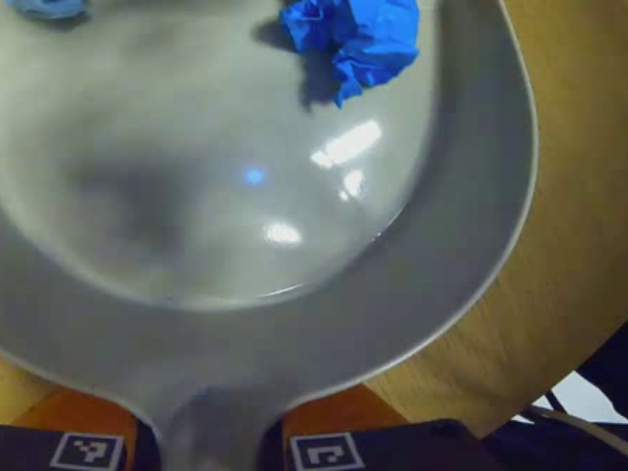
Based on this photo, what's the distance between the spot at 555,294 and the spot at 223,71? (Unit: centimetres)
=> around 20.1 centimetres
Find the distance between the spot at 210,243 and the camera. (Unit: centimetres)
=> around 15.4 centimetres
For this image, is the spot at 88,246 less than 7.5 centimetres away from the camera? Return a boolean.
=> false
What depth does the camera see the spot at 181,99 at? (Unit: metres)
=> around 0.147 metres
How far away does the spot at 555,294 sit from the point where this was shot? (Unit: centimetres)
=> around 21.3 centimetres
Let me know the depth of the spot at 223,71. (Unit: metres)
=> around 0.149 metres
